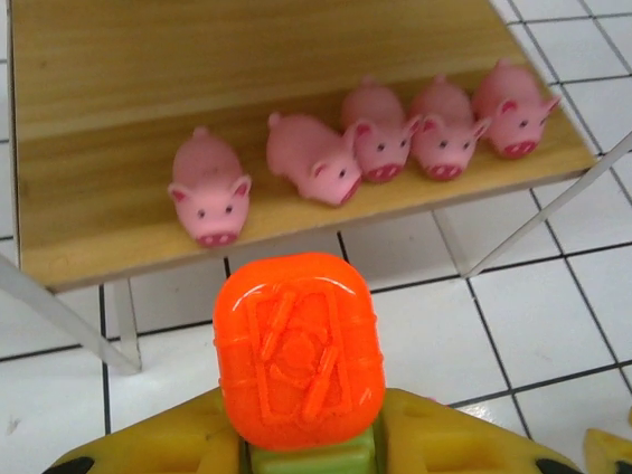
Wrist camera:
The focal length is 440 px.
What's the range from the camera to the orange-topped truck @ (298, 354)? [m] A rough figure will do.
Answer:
0.06 meters.
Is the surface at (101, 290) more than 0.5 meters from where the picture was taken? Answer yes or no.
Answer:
No.
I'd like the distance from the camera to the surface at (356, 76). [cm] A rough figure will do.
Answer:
25 centimeters.
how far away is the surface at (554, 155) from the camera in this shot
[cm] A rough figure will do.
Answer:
24 centimeters.
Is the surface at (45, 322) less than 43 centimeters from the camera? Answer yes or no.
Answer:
Yes.
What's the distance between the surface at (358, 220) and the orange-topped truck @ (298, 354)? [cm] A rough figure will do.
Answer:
15 centimeters.
